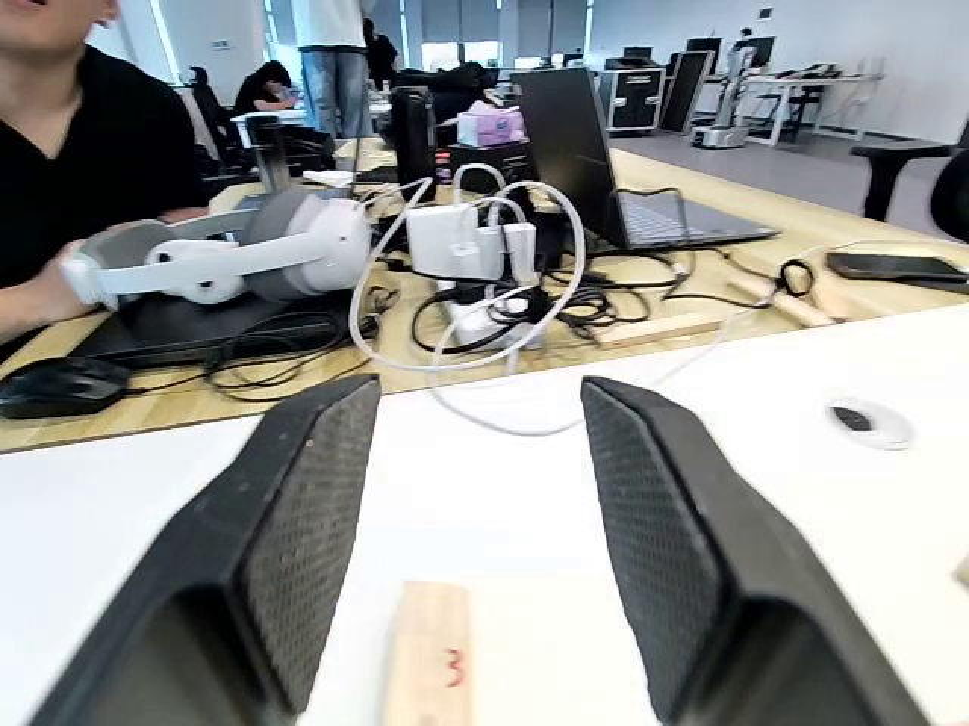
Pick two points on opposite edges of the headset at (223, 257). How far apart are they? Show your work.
Real size ≈ 28.1 cm
Opposite edges: (73, 289), (370, 227)
Size in the image = √((370 − 73)² + (289 − 227)²) = 303 px
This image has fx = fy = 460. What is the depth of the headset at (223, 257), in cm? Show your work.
Distance from the camera = focal length × real size / size in the image = 460 × 28.1 / 303 = 42.7 cm
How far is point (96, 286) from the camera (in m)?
0.431
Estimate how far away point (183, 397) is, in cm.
36.1
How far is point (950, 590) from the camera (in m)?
0.205
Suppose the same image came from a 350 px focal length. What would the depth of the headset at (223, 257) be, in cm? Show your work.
Distance from the camera = focal length × real size / size in the image = 350 × 28.1 / 303 = 32.5 cm
